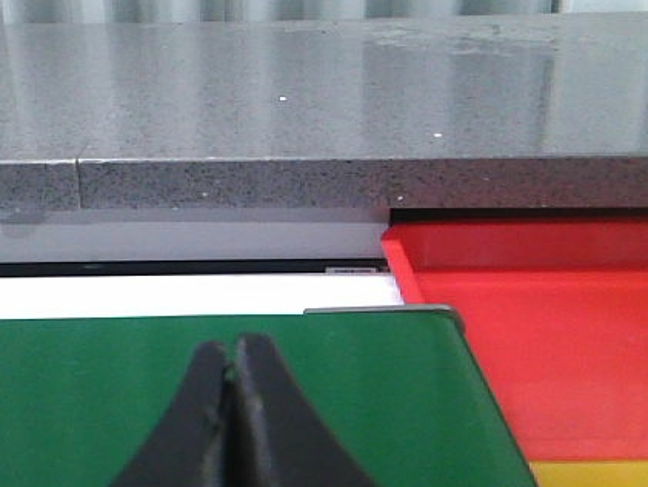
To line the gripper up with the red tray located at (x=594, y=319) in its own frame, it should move 0.23 meters to the right and 0.18 meters down.
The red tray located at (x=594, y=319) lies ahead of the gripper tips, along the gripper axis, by 0.33 meters.
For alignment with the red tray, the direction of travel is right.
